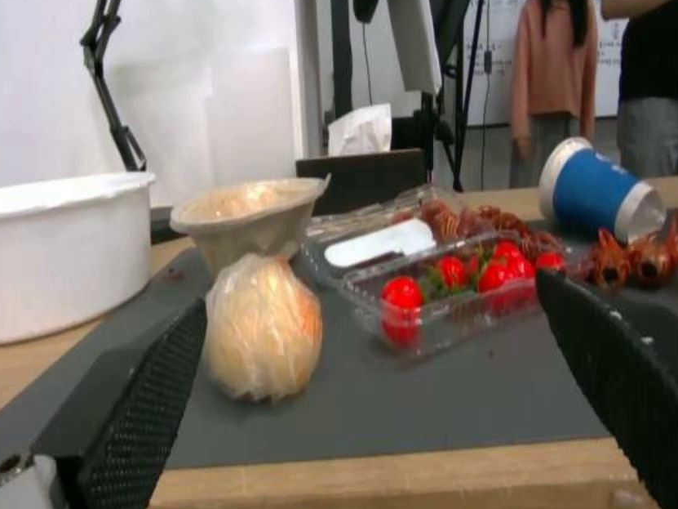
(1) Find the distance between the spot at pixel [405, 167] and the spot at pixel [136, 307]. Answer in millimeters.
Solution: about 476 millimeters
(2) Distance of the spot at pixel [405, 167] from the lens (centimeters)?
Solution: about 70.9 centimeters
